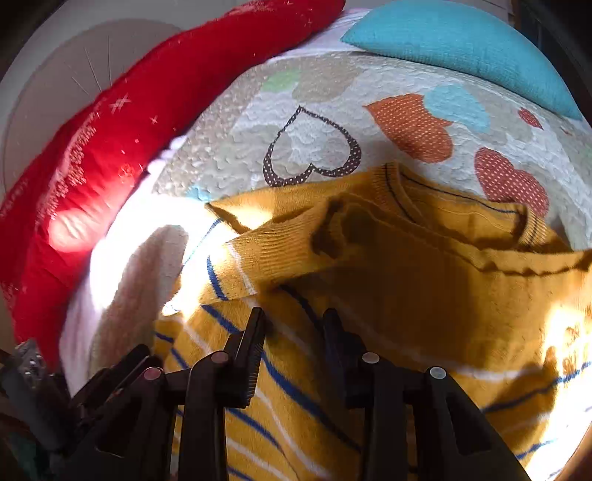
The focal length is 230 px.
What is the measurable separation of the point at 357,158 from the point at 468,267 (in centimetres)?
13.6

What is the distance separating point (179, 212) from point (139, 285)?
0.097 metres

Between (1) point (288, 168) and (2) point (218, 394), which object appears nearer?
(2) point (218, 394)

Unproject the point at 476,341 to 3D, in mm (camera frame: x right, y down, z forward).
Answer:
(106, 50, 91)

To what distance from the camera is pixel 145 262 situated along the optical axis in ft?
0.737

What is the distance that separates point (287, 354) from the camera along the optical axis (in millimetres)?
110

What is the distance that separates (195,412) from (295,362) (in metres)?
0.065

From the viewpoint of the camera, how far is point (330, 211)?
127mm

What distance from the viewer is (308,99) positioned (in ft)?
0.797

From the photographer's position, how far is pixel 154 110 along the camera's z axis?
0.260 meters

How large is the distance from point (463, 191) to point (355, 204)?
10.3 centimetres

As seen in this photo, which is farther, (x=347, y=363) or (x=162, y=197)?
(x=162, y=197)

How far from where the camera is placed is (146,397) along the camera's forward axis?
0.054 metres

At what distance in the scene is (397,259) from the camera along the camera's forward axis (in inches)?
4.87

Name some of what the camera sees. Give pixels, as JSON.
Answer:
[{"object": "teal textured cushion", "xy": [463, 44]}]

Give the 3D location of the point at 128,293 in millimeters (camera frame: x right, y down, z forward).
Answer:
(-196, 47, 218)

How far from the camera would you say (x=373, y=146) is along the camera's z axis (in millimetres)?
192

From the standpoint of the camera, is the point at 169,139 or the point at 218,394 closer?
the point at 218,394
